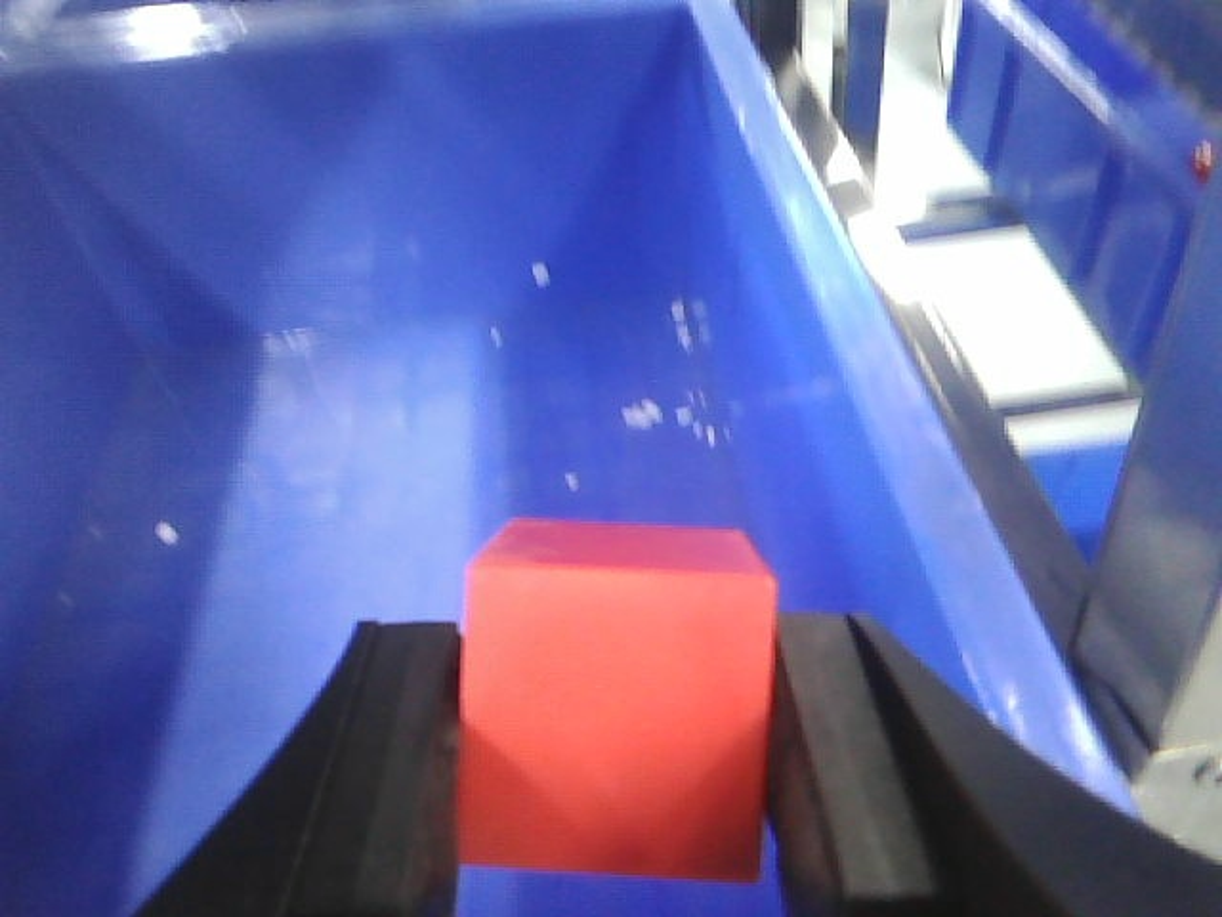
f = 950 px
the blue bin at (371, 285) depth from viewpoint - 20.5 inches
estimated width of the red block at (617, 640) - 1.3 inches
